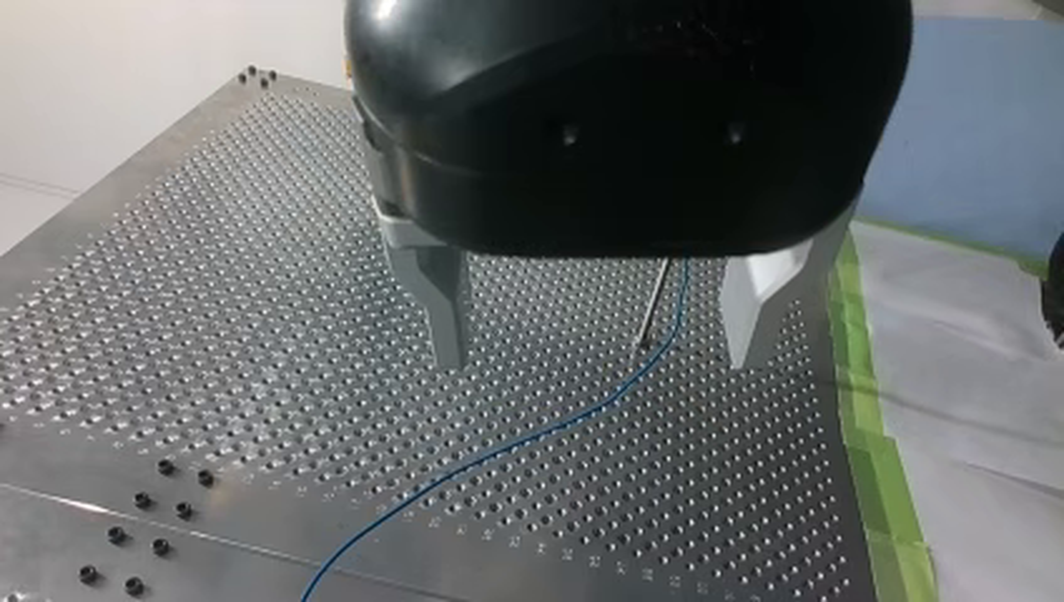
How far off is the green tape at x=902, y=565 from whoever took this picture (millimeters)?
599 mm.
